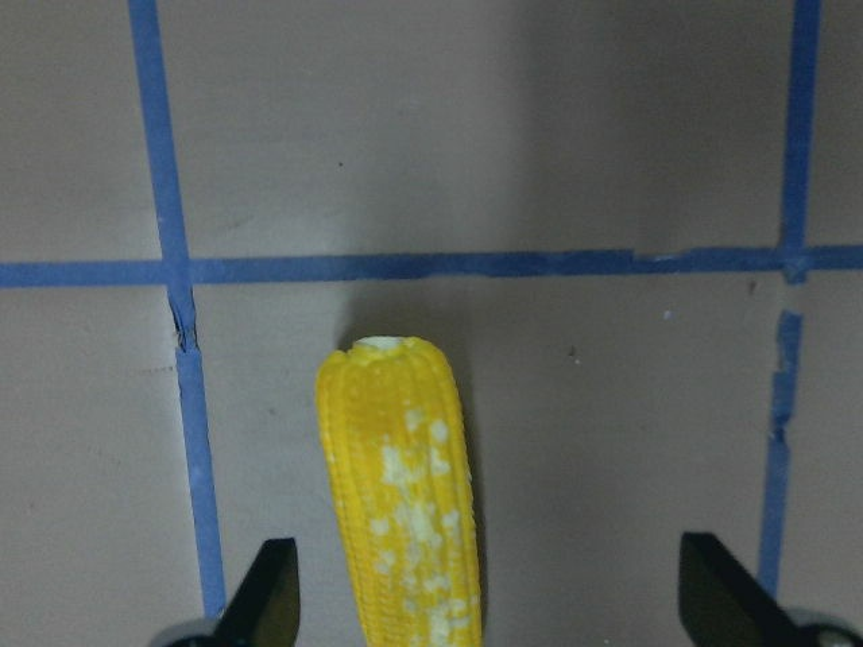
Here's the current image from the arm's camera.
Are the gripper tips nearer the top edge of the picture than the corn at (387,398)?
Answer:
no
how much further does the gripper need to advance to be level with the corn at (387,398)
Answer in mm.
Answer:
50 mm
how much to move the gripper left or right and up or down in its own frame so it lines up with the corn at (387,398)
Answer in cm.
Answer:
2.8 cm left, 2.8 cm up
